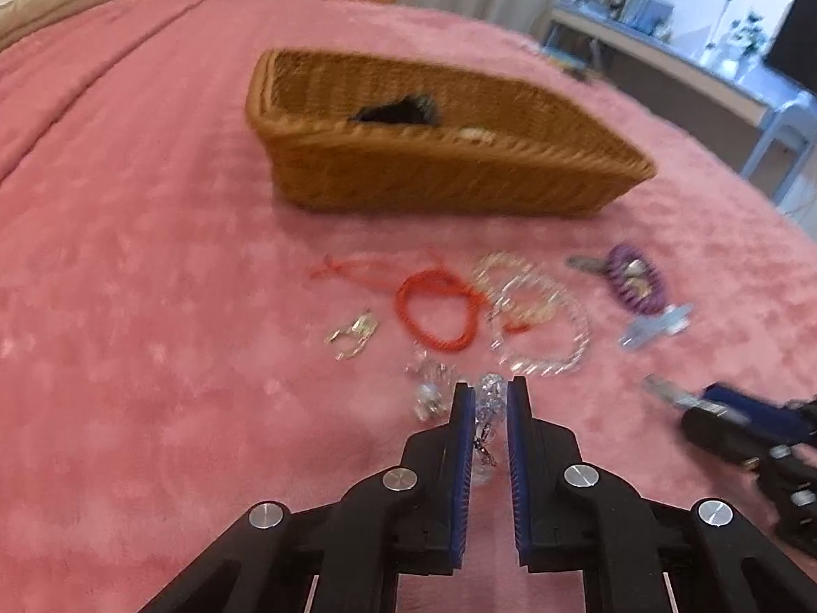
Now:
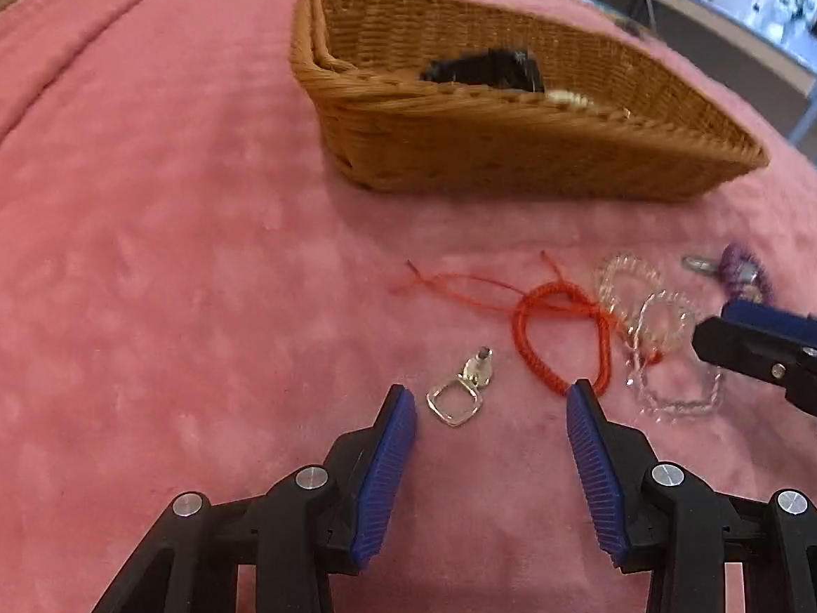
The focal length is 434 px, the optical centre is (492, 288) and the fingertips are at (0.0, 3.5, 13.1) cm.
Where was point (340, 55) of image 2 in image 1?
[290, 106]
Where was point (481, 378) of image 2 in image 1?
[367, 330]
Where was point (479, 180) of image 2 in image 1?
[389, 200]
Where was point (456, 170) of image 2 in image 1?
[368, 192]
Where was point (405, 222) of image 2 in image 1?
[328, 230]
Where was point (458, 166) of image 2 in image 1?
[370, 188]
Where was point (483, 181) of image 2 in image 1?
[392, 200]
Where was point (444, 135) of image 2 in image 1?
[353, 164]
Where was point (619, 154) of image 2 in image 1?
[499, 171]
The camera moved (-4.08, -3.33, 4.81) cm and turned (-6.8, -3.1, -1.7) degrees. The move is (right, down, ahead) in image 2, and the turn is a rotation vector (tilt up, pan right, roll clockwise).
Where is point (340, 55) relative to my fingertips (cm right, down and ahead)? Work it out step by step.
In image 1: (290, 106)
Lens distortion: too large to triangulate
Estimated depth ≈ 24.3 cm
Right of the camera ≈ -10.0 cm
Down from the camera ≈ -15.3 cm
Offset = (right, down, depth) - fingertips = (-10.0, -15.3, 24.3) - (0.0, 3.5, 13.1) = (-10.0, -18.8, 11.2) cm
If I closed now, would that point be between the fingertips? no
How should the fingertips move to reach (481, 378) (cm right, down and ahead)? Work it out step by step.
In image 1: (367, 330)
Lens distortion: small
Without the rotation = (367, 330) rotated by (6.8, 3.1, 1.7) degrees = (392, 275)
Disparity in y = 275 - 378 = -103 px
Pixels from centre = 275 - 288 = -13 px
Depth = (focal length × move down - pixels from centre × move ahead) / disparity = (434 × (-3.33) - (-13) × 4.81) / (-103) = (-1445.22 - (-62.53)) / (-103) = -1382.69 / (-103) = 13.4 cm
Right of the camera = (x - centre x) × depth / focal length = (481 - 492) × 13.4 / 434 = -0.3 cm
Down from the camera = (y - centre y) × depth / focal length = (378 - 288) × 13.4 / 434 = 2.8 cm
Offset = (right, down, depth) - fingertips = (-0.3, 2.8, 13.4) - (0.0, 3.5, 13.1) = (-0.3, -0.7, 0.3) cm
If I closed now, would that point be between the fingertips? maybe
